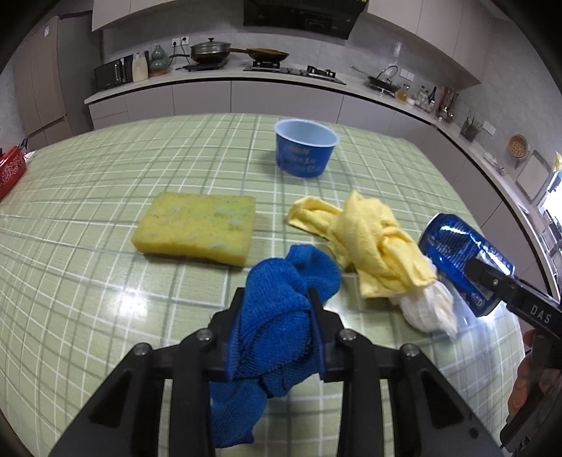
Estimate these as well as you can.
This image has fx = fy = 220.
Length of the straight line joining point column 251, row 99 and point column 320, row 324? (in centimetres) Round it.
Roughly 153 cm in a straight line.
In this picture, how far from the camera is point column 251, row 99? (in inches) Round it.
It's about 48 in away.
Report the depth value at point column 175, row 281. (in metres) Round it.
Approximately 0.16 m.
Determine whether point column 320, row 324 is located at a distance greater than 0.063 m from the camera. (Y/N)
Y
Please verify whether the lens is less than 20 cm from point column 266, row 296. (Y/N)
Y
